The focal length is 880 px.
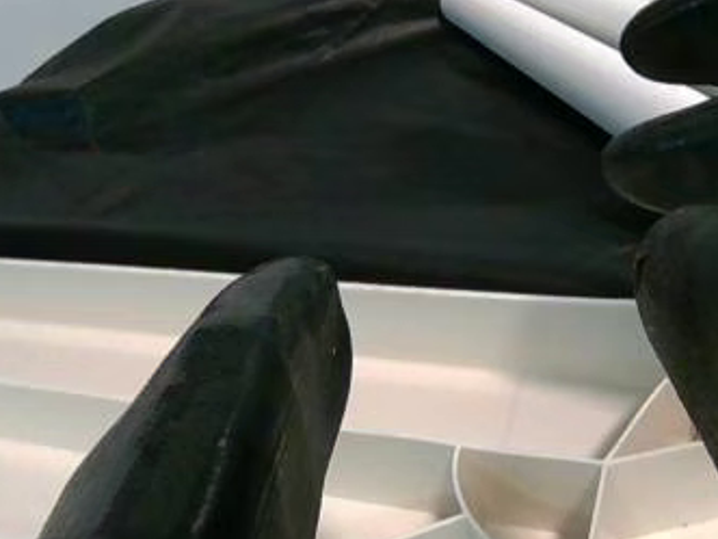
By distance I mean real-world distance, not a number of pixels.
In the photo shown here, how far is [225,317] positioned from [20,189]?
0.308 meters

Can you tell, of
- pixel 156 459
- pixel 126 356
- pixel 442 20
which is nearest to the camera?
pixel 156 459

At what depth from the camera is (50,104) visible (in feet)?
1.301

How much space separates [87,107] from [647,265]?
0.333m

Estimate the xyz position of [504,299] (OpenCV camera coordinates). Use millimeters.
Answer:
(38, 8, 222)

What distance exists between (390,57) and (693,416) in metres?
0.300

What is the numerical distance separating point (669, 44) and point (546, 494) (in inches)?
4.52

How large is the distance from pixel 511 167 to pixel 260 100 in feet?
0.408

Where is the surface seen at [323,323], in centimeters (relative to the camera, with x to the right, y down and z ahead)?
(-0.3, 0.5, 9.1)

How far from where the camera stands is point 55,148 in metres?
0.378

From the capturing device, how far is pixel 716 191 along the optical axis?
16.2 cm

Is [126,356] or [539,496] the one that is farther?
[126,356]

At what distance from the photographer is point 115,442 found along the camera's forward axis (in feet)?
0.222

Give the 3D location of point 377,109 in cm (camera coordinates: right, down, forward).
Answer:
(0.8, -6.4, 34.4)

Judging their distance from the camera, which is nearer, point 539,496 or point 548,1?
point 539,496

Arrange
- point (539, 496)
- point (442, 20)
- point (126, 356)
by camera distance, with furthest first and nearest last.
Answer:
point (442, 20), point (126, 356), point (539, 496)

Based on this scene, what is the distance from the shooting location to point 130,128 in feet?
1.213

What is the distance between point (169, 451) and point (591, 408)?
168 millimetres

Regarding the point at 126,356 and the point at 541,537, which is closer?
the point at 541,537

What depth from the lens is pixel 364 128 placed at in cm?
33.5

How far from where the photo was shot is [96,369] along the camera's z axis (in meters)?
0.272

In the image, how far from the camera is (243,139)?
34.9cm

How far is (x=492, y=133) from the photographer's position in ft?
1.026
